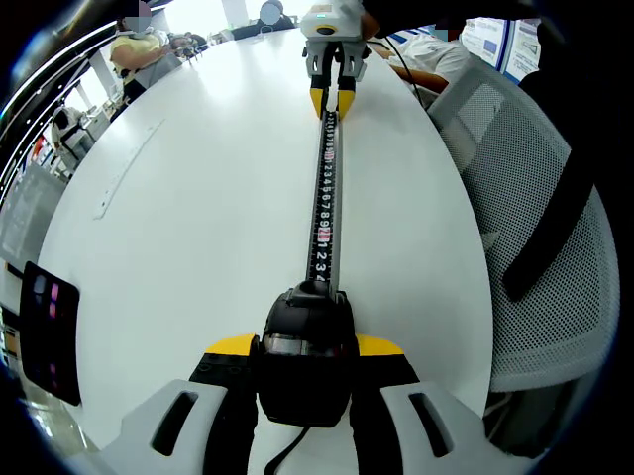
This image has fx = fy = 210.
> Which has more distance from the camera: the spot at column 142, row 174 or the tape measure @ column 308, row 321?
the spot at column 142, row 174
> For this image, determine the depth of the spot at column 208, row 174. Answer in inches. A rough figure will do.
10 inches
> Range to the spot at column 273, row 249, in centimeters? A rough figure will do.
20 centimeters
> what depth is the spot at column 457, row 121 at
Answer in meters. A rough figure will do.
0.24 meters
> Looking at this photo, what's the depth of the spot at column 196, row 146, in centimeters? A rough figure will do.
29 centimeters
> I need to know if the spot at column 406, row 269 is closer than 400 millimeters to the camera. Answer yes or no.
yes
